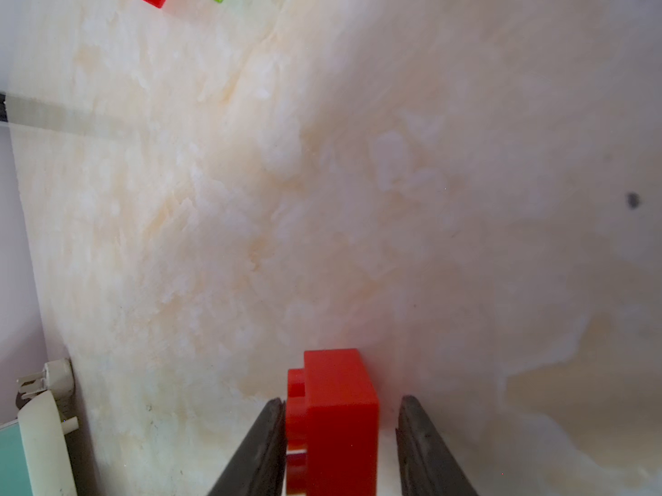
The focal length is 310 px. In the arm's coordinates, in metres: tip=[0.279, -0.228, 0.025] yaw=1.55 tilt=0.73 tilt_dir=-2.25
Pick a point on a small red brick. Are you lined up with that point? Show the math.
Small red brick: at (337, 432)
Where the gripper would land if lowered straight down: (337, 417)
Error right in the picture ≈ 0.009 m
Error up in the picture ≈ 0.004 m
Picture right, in the arm's axes = (cos(yaw), sin(yaw)) = (cos(1.55), sin(1.55)) = (0.021, 1.000)
Picture up, in the arm's axes = (-sin(yaw), cos(yaw)) = (-1.000, 0.021)
Move = error right · picture right + error up · picture up = 0.009 · (0.021, 1.000) + 0.004 · (-1.000, 0.021) = (-0.004, 0.009) m
Target = tip + move = (0.279, -0.228) + (-0.004, 0.009) = (0.275, -0.219) m
Length of the move = √((-0.004)² + 0.009²) = 0.010 m
Lined up (within 0.02 m)? 0.010 < 0.02, so yes
